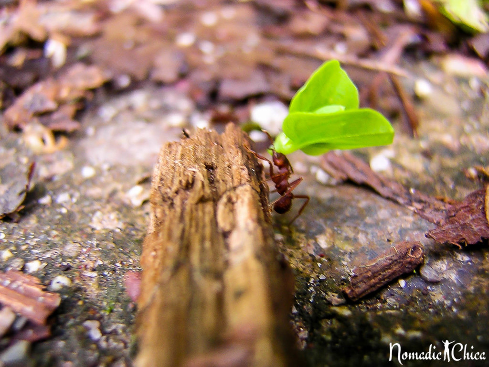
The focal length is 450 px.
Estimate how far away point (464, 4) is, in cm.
8.7
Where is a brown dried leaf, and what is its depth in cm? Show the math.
Pixel: (55, 99)
Opposite edges: (7, 126), (103, 73)
Size in the image = sqrt((103 - 7)**2 + (126 - 73)**2) = 110 px
Actual size ~ 1.8 cm
Depth = focal length * actual size / size in the image = 450 * 1.8 / 110 = 7.4 cm
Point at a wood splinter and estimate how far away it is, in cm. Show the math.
Pixel: (385, 269)
Opposite edges: (345, 293), (422, 245)
Size in the image = sqrt((422 - 345)**2 + (293 - 245)**2) = 91 px
Actual size ~ 1.1 cm
Depth = focal length * actual size / size in the image = 450 * 1.1 / 91 = 5.4 cm
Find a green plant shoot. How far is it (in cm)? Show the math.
Pixel: (330, 116)
Opposite edges: (287, 116), (385, 117)
Size in the image = sqrt((385 - 287)**2 + (117 - 116)**2) = 98 px
Actual size ~ 1.2 cm
Depth = focal length * actual size / size in the image = 450 * 1.2 / 98 = 5.5 cm
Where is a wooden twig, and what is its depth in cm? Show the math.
Pixel: (343, 59)
Opposite edges: (276, 46), (408, 74)
Size in the image = sqrt((408 - 276)**2 + (74 - 46)**2) = 135 px
Actual size ~ 2.5 cm
Depth = focal length * actual size / size in the image = 450 * 2.5 / 135 = 8.3 cm
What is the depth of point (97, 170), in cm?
6.8
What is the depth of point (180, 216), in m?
0.048
